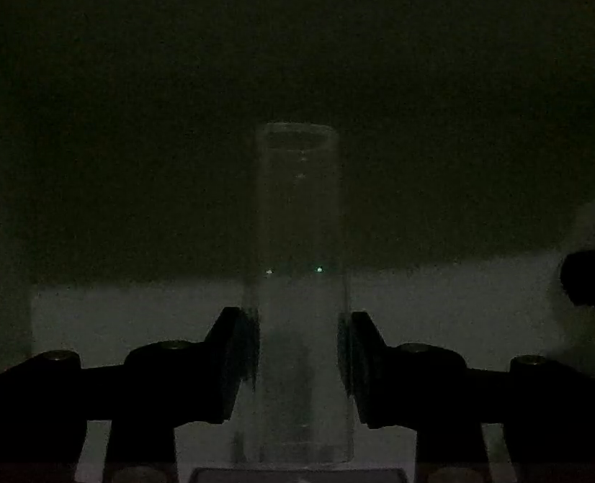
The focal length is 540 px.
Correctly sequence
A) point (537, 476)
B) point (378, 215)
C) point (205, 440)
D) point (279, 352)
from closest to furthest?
point (537, 476), point (279, 352), point (205, 440), point (378, 215)

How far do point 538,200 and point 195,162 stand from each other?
181 mm

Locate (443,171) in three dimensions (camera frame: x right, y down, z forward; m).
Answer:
(0.074, -0.035, 0.266)

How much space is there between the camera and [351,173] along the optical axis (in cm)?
25.9

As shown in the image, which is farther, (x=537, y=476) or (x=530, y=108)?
(x=530, y=108)

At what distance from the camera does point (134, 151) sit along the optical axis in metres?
0.24

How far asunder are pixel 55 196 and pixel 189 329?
3.41 inches

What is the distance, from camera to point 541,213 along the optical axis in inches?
10.69

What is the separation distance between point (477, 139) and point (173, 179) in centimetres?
15.9

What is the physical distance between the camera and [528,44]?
21.6cm

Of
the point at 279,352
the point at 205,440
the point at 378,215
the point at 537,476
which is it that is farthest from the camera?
the point at 378,215

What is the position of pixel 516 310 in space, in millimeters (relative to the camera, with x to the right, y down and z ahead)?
(111, 37, 258)

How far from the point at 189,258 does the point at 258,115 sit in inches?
3.02

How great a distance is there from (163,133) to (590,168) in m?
0.24

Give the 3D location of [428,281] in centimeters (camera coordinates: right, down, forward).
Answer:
(6.3, 2.0, 25.4)

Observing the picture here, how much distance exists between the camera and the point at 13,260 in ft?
0.68

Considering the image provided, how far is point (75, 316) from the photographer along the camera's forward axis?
22.3 centimetres

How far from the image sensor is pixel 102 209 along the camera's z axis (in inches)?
9.21

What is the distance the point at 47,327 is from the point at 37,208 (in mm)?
55

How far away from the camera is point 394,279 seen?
0.25 meters

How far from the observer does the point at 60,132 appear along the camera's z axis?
23.8cm

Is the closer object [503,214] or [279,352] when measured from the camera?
[279,352]

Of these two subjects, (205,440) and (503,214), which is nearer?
(205,440)
